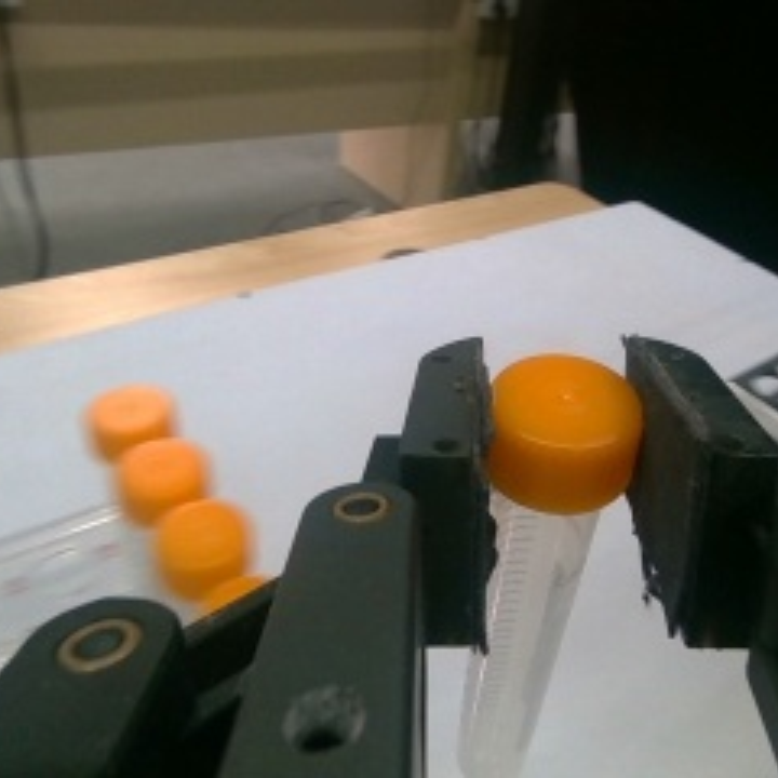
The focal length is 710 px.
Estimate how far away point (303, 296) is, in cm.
45.7
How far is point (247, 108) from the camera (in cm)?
154.3
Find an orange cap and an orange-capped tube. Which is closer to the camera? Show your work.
Orange cap: pixel (565, 406), depth ≈ 9.5 cm
Orange-capped tube: pixel (160, 465), depth ≈ 16.7 cm
Comparison: 9.5 < 16.7
Answer: orange cap
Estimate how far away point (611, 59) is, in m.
1.431
